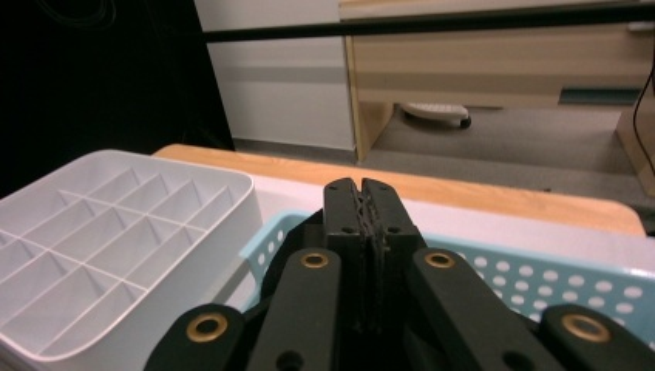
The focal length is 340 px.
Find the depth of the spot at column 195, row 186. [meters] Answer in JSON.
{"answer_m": 0.44}
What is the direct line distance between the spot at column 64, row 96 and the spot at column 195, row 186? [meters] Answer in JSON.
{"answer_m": 1.17}
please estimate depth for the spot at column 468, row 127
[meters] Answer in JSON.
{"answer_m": 1.82}
